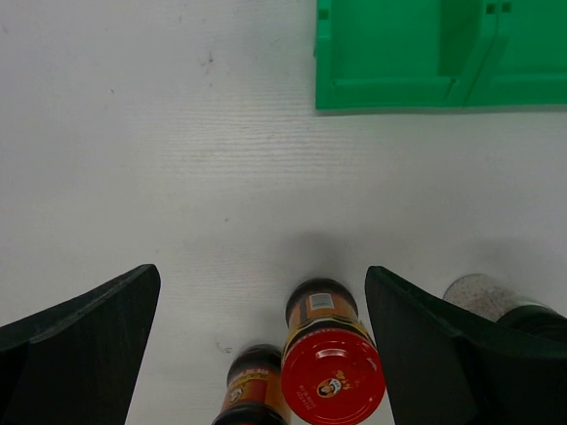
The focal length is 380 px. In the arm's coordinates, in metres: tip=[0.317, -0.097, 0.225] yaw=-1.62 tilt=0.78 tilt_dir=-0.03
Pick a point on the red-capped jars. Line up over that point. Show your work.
Red-capped jars: pixel (252, 419)
Where the gripper would land: (273, 223)
Gap right in the picture ≈ -0.012 m
Gap up in the picture ≈ -0.123 m
Picture right, in the arm's axes = (cos(yaw), sin(yaw)) = (cos(-1.62), sin(-1.62)) = (-0.049, -0.999)
Picture up, in the arm's axes = (-sin(yaw), cos(yaw)) = (0.999, -0.049)
Move = gap right * picture right + gap up * picture up = -0.012 * (-0.049, -0.999) + (-0.123) * (0.999, -0.049) = (-0.122, 0.018) m
New position = tip + move = (0.317, -0.097) + (-0.122, 0.018) = (0.195, -0.079) m
Distance to move = sqrt((-0.122)^2 + 0.018^2) = 0.123 m
Lined up before the move (within 0.02 m)? 0.123 >= 0.02, so no
